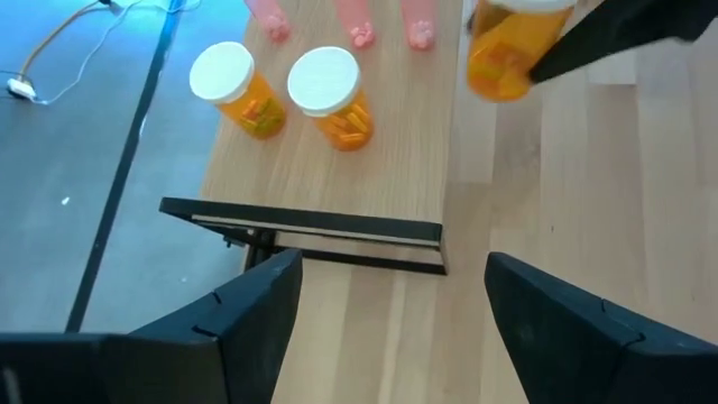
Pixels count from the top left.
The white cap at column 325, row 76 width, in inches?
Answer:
1.8
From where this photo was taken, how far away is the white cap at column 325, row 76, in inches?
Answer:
9.0
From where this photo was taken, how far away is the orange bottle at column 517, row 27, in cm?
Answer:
16.4
